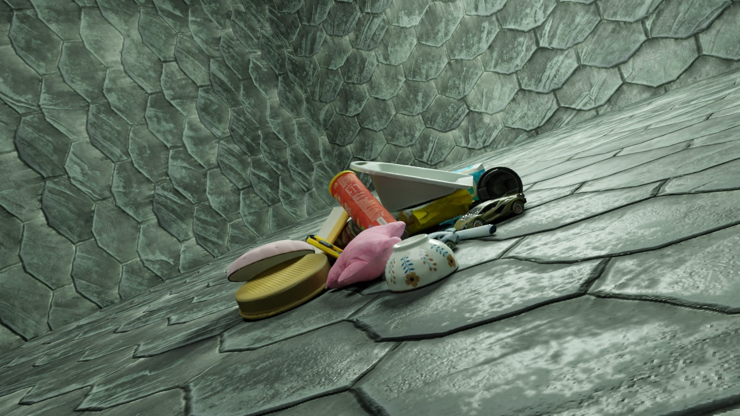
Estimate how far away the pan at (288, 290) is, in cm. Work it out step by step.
Edge pixels: (238, 307), (330, 267)
Physical span across the line of sight ≈ 20.7 cm
Span in pixels = √((330 - 238)² + (307 - 267)²) = 100 px
Focal length ≈ 530 px
Distance = focal length × physical span / span in pixels = 530 × 20.7 / 100 = 109.7 cm
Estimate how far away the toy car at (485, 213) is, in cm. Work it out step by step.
Edge pixels: (456, 220), (525, 203)
Physical span across the line of sight ≈ 13.7 cm
Span in pixels = √((525 - 456)² + (220 - 203)²) = 71 px
Distance = focal length × physical span / span in pixels = 530 × 13.7 / 71 = 102.3 cm
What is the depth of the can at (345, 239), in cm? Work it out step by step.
Edge pixels: (360, 227), (330, 262)
Physical span across the line of sight ≈ 10.7 cm
Span in pixels = √((360 - 330)² + (262 - 227)²) = 46 px
Distance = focal length × physical span / span in pixels = 530 × 10.7 / 46 = 123.3 cm
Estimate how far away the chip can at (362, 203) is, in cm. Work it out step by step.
Edge pixels: (338, 172), (385, 225)
Physical span across the line of sight ≈ 14.6 cm
Span in pixels = √((385 - 338)² + (225 - 172)²) = 71 px
Distance = focal length × physical span / span in pixels = 530 × 14.6 / 71 = 109.0 cm
